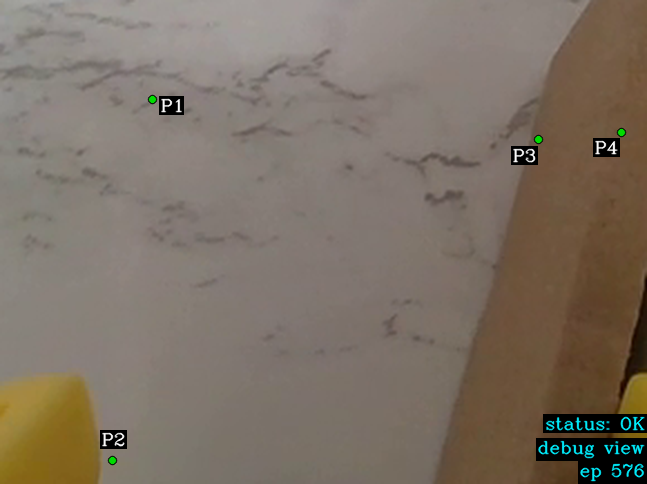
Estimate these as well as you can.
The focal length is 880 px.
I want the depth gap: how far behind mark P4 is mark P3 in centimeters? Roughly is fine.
Roughly 4 cm.
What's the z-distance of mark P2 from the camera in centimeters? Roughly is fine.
Roughly 14 cm.
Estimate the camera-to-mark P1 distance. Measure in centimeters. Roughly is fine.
Roughly 15 cm.
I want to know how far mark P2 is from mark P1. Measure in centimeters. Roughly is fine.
Roughly 6 cm.
